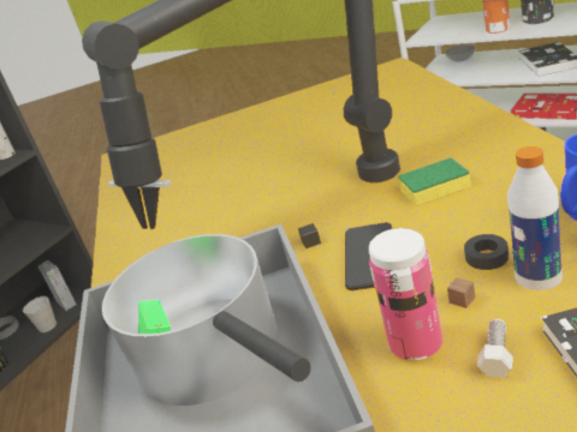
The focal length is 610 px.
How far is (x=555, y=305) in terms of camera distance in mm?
743

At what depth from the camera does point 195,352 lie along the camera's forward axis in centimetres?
70.7

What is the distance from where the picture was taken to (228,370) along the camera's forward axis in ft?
2.414

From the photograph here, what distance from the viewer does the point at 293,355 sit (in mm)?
567

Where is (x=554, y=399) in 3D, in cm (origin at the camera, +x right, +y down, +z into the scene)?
(27.1, 18.6, 63.4)

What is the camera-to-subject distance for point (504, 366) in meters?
0.660

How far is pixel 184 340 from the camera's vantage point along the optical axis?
696 millimetres

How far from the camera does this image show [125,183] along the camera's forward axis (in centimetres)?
86.3

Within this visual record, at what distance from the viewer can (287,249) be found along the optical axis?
2.802 ft

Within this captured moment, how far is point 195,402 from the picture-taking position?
2.450 feet
